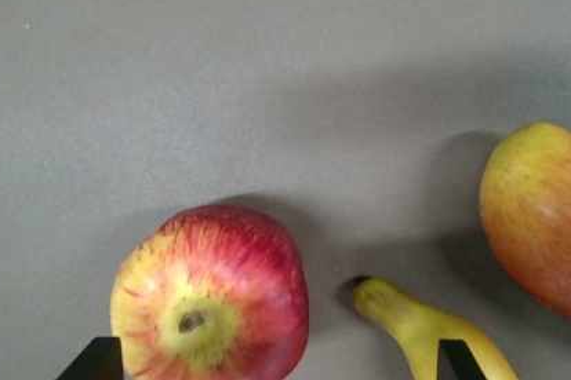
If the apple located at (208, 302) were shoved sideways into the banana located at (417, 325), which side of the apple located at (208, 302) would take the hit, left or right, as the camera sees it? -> right
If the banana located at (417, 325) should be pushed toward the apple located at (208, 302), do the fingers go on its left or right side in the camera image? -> right
